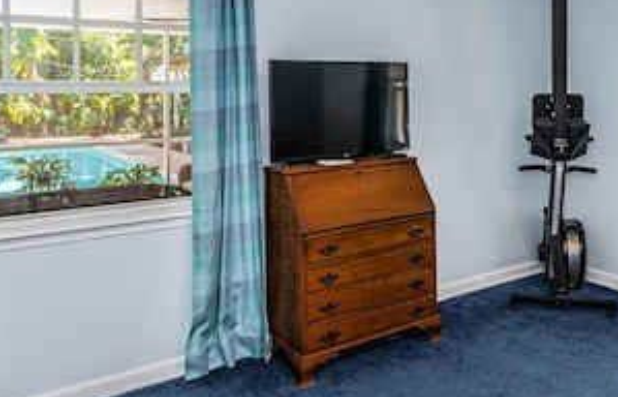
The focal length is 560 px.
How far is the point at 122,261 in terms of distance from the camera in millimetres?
2846

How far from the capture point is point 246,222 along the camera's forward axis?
2.97 metres

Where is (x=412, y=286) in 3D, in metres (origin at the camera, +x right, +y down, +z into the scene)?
(0.59, 0.48, 3.18)

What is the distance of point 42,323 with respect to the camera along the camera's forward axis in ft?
8.83

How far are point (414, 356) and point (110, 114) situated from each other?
2.05 metres

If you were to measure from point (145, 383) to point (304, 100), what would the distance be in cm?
164

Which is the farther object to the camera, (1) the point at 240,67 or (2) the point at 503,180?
(2) the point at 503,180

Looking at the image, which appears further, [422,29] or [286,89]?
[422,29]

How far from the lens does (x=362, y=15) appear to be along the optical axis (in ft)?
10.9

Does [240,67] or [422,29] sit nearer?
[240,67]

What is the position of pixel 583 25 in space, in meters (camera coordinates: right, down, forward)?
(2.08, -1.31, 3.97)

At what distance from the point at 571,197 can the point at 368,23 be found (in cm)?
220

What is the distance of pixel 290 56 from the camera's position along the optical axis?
3095mm

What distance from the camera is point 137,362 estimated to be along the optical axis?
2.94m

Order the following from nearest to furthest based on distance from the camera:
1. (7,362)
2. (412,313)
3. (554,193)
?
1. (7,362)
2. (412,313)
3. (554,193)

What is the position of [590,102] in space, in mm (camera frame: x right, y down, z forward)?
(2123, -732, 4025)

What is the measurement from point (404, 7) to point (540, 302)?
7.10ft

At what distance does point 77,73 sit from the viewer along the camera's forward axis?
2694mm

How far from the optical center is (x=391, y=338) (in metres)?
3.31

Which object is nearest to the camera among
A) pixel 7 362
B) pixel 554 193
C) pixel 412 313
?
pixel 7 362

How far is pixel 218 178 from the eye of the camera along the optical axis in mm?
2898

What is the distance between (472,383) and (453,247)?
4.23ft

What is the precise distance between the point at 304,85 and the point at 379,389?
158 cm
